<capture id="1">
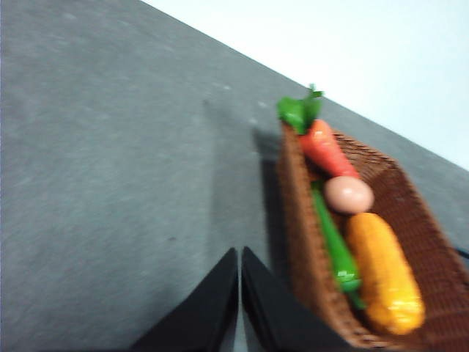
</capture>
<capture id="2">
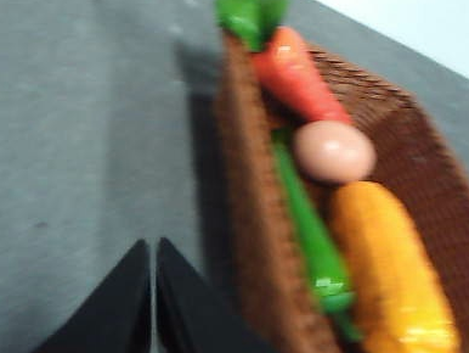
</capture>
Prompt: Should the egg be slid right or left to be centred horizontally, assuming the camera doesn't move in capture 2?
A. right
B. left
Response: B

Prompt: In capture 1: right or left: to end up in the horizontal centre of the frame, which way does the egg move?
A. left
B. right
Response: A

